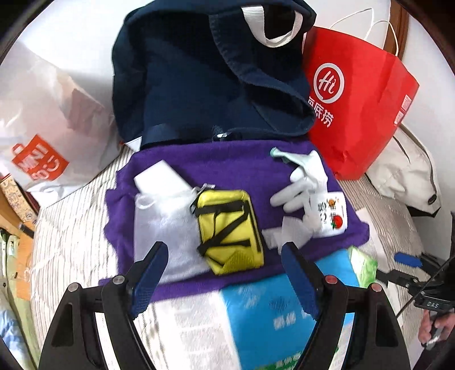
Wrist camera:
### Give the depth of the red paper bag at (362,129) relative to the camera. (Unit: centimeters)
I'd estimate 20.2 cm.

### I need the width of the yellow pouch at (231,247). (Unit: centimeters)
About 7.1 cm.

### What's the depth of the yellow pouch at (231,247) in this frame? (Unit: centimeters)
It's about 18.5 cm away.

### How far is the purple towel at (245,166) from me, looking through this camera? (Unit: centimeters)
Roughly 29.2 cm from the viewpoint.

